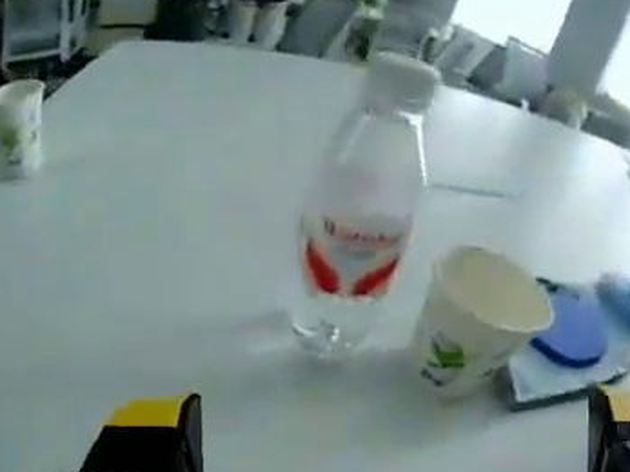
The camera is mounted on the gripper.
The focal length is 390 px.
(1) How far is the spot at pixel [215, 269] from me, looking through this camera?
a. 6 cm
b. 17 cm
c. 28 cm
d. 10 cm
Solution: c
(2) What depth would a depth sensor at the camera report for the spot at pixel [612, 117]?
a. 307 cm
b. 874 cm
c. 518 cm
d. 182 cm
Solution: d
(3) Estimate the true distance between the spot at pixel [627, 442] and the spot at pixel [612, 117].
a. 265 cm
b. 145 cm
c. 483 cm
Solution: a
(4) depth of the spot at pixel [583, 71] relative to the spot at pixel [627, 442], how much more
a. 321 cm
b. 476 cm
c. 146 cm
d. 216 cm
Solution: d
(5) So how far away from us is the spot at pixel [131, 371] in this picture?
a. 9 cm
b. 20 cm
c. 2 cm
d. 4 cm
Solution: b
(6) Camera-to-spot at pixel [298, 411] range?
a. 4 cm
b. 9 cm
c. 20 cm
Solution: c
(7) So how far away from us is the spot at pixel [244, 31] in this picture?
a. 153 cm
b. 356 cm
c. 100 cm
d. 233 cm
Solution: d
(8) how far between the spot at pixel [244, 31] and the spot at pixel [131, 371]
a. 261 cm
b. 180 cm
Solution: a
